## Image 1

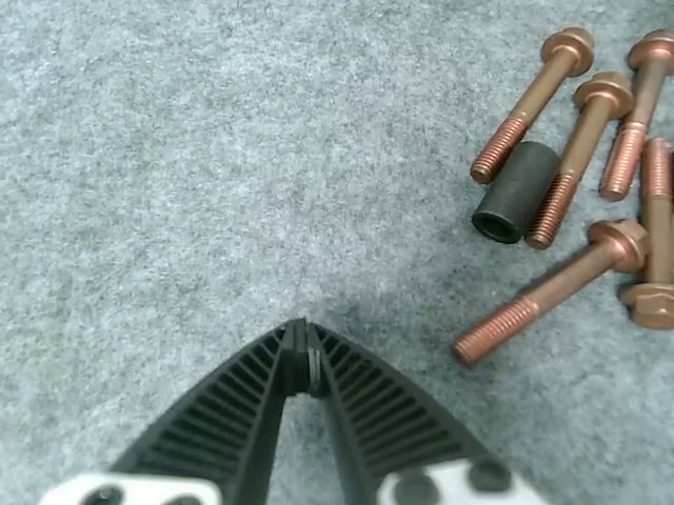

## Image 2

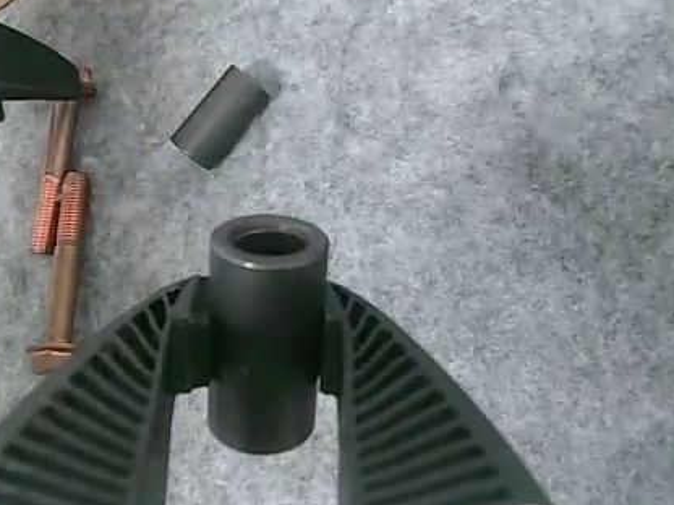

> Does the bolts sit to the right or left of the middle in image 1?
Right.
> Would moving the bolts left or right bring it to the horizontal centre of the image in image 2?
Right.
